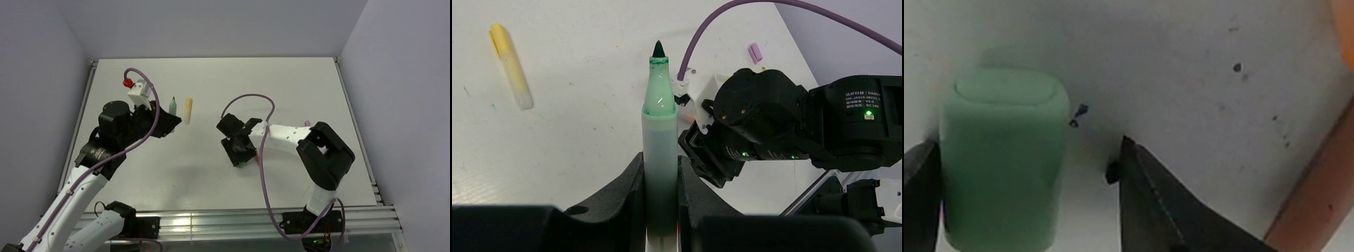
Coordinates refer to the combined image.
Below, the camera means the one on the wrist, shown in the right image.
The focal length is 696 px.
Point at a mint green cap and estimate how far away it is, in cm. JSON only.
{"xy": [1003, 159], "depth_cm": 12.9}
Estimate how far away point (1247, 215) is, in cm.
16.2
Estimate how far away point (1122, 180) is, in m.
0.140
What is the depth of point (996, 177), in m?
0.131
